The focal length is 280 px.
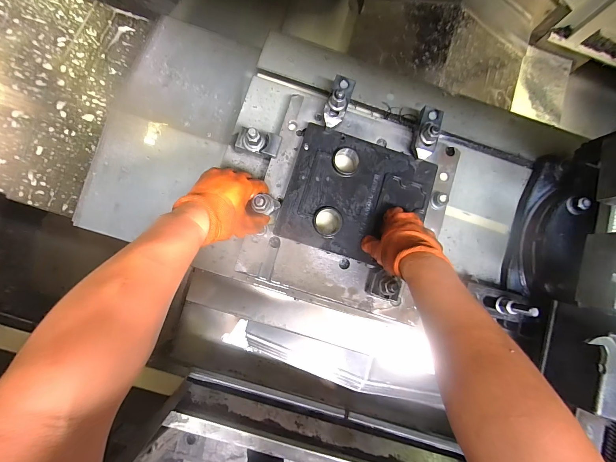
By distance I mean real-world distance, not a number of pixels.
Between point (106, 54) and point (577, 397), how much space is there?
1054 mm

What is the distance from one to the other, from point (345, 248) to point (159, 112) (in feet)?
1.567

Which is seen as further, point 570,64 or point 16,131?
point 570,64

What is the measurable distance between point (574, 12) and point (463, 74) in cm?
54.6

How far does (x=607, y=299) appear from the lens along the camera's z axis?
0.346m

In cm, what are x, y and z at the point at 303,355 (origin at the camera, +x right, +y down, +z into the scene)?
(-1.3, 35.3, 79.7)

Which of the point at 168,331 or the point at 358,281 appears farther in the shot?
the point at 168,331

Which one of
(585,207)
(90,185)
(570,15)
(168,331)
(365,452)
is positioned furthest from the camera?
(570,15)

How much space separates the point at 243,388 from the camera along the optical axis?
796mm

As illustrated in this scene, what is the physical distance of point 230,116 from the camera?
0.599m

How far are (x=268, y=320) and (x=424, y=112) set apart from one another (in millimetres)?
512

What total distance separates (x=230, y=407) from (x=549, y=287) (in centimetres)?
79.9

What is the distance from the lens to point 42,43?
61.4 cm

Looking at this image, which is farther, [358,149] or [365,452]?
[365,452]

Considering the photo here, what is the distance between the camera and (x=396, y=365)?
77.4 centimetres

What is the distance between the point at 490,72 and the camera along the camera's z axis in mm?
1013

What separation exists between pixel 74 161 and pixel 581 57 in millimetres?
1822

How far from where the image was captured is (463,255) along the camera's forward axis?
1.812 ft

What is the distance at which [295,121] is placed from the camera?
0.528m

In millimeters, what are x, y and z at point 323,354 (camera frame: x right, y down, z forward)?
(44, 343, 780)

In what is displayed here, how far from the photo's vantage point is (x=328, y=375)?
0.778 meters

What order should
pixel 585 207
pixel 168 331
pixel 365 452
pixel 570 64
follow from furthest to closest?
1. pixel 570 64
2. pixel 168 331
3. pixel 365 452
4. pixel 585 207

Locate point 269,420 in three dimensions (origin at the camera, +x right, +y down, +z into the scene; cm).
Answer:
(-10.6, 53.0, 78.6)
